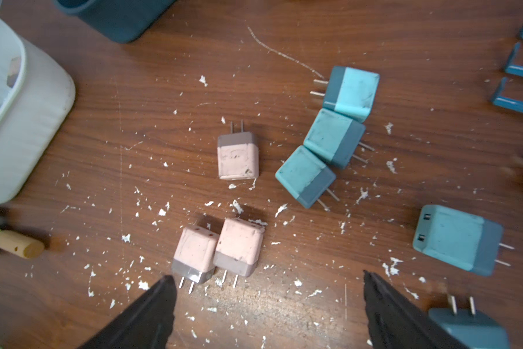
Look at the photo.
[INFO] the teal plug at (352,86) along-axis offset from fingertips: 142 mm
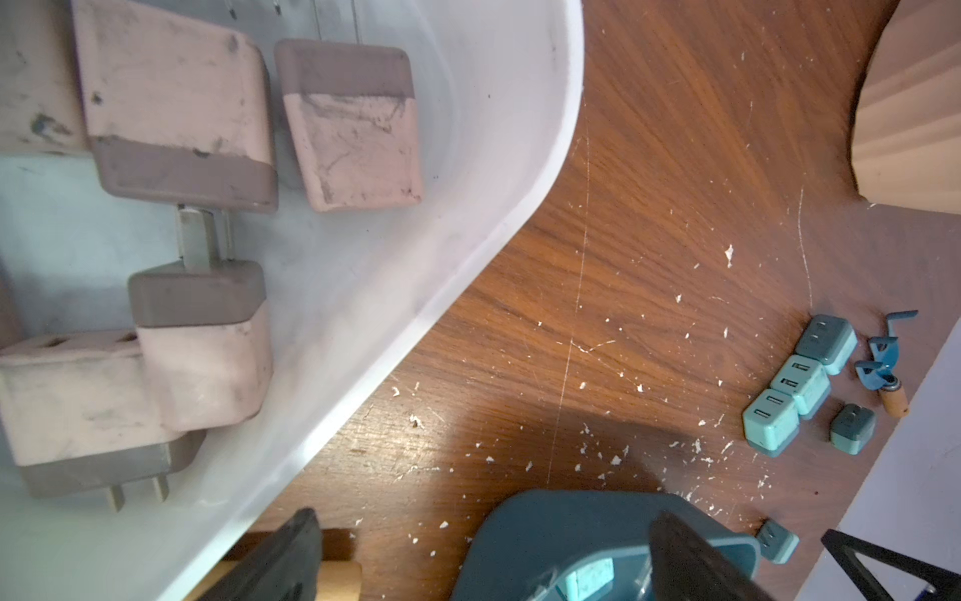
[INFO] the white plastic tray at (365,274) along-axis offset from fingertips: 74 mm
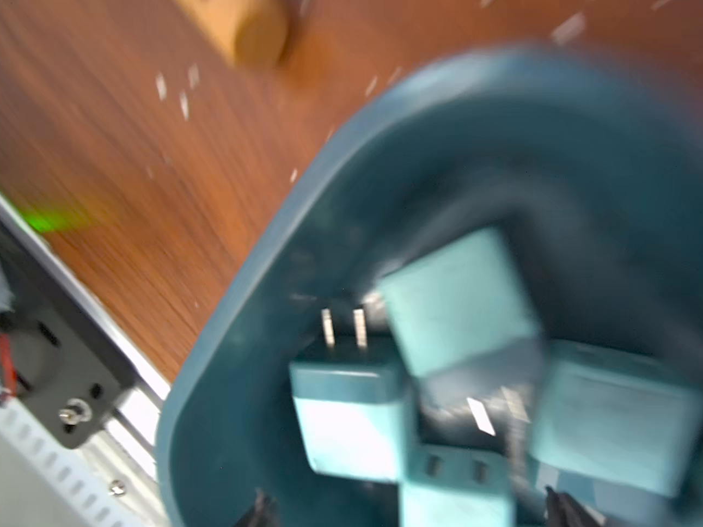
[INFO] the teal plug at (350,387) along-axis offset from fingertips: 36 mm
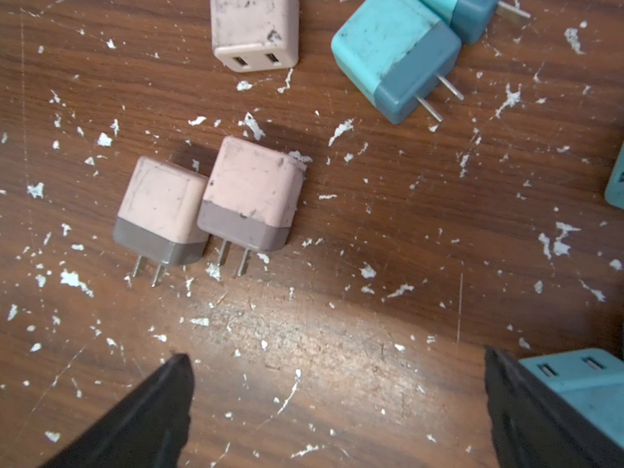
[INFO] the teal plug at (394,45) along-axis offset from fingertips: 86 mm
